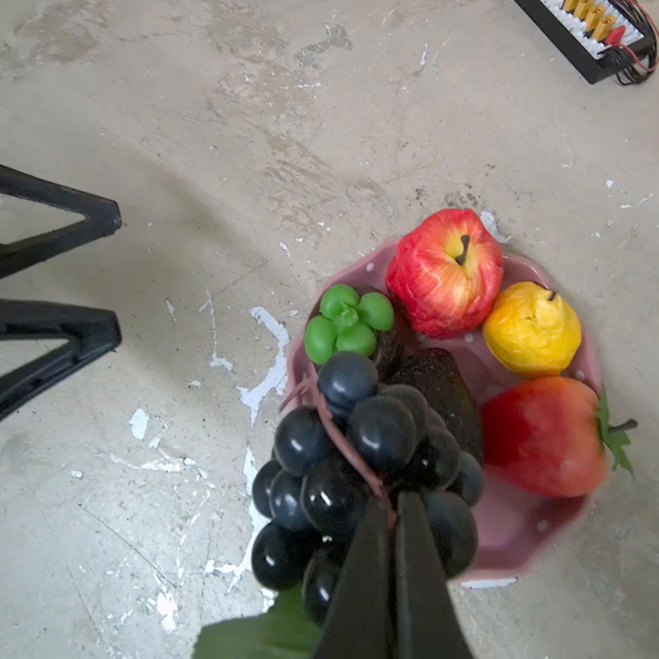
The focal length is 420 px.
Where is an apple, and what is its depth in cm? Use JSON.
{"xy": [443, 272], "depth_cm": 22.6}
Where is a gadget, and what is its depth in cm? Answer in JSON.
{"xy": [582, 15], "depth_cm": 39.1}
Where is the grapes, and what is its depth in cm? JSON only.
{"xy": [358, 447], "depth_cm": 10.2}
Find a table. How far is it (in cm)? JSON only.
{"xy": [241, 104], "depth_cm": 36.4}
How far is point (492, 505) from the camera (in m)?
0.25
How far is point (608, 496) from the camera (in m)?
0.26
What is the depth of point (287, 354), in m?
0.29
